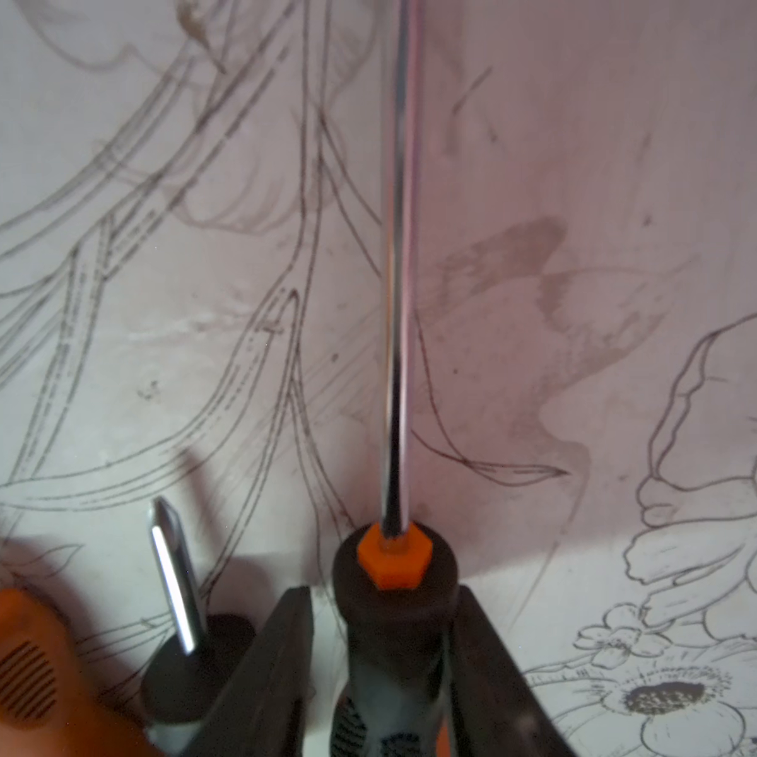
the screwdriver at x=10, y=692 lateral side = Left
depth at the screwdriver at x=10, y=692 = 0.09m
